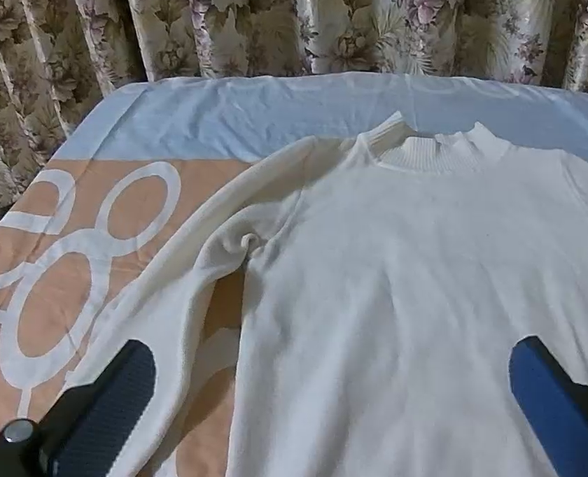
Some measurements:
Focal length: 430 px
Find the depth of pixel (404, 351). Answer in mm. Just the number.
307
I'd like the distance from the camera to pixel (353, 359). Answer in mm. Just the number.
306
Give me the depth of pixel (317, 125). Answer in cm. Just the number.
55.2
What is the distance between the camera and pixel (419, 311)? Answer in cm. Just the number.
33.0
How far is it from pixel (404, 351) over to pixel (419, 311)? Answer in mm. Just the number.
39
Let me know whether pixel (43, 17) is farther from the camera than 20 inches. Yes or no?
yes
